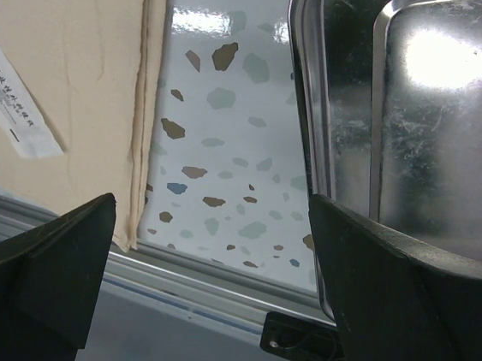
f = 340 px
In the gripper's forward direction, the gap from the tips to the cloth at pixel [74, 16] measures 4.7 inches.
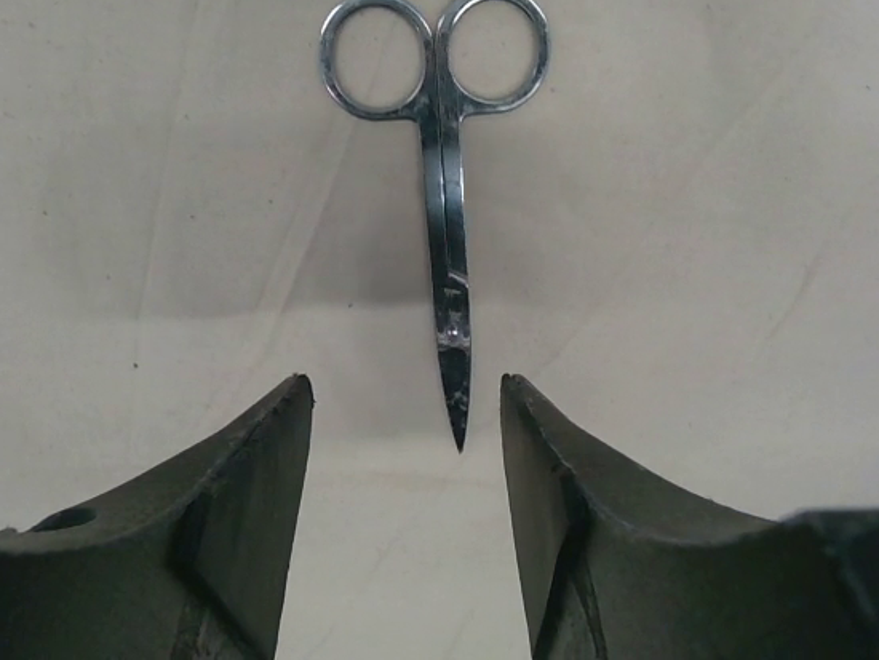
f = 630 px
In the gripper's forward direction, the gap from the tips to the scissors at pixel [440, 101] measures 2.0 inches.
